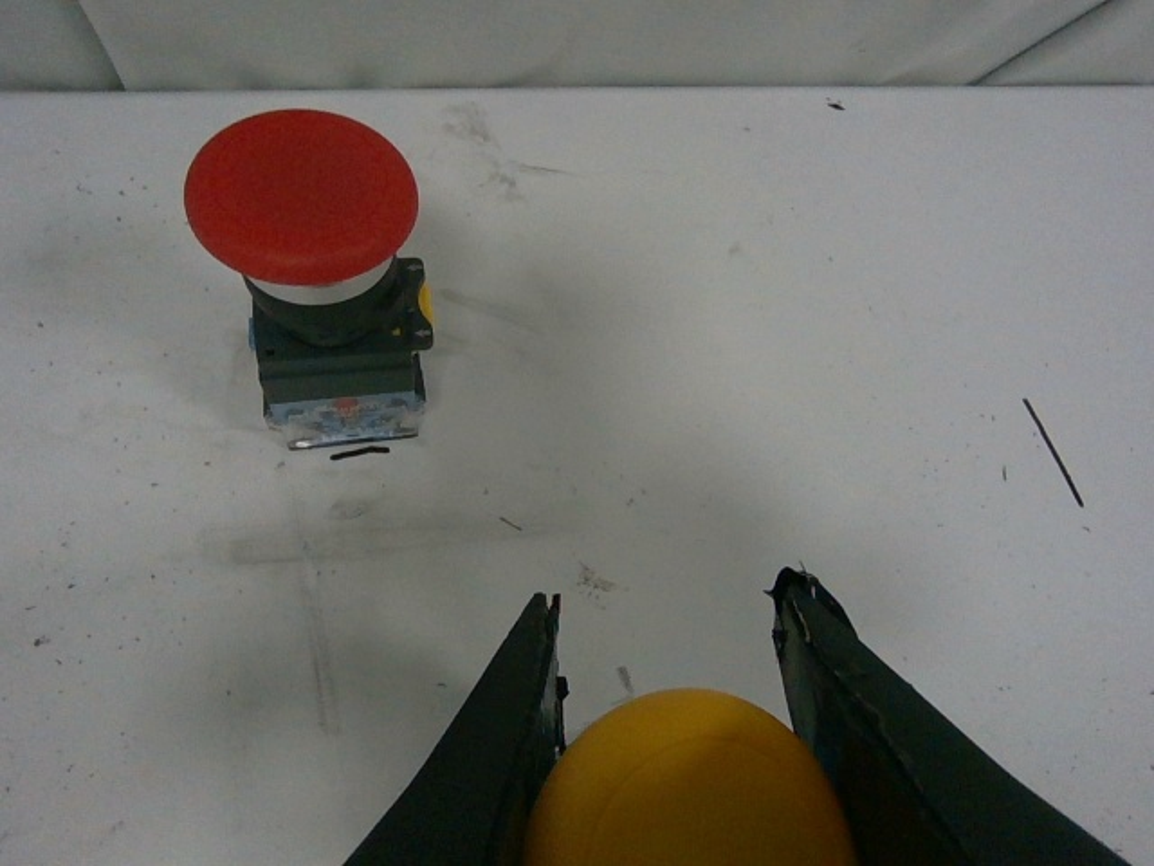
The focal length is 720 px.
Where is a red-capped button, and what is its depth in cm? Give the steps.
Position in the image: (298, 193)
Edges: (184, 197), (417, 197)
Size in the image = 417 - 184 = 233 px
Physical size ≈ 3.8 cm
Distance = focal length * physical size / size in the image = 720 * 3.8 / 233 = 11.7 cm
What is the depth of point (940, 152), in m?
0.280
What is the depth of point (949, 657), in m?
0.187
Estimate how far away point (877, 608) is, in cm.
18.9
